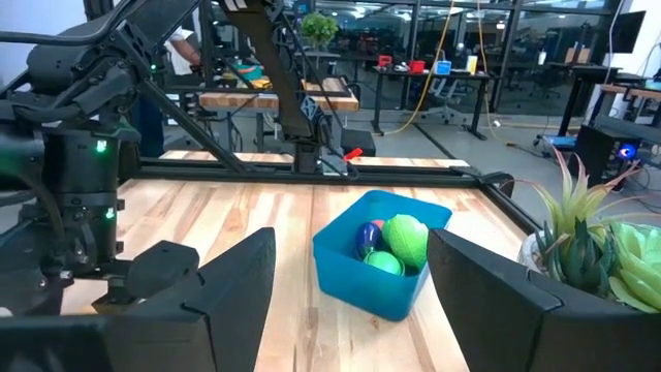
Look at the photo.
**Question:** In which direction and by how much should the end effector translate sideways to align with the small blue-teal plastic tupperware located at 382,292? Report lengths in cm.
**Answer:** 4.4 cm right, more or less.

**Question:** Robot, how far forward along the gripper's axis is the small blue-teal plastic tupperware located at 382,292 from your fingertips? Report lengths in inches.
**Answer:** Roughly 7.4 in ahead of the tips.

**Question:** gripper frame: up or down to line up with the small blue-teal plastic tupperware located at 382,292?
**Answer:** You'd move down.

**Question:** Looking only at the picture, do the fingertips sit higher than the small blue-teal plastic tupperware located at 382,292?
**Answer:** Yes.

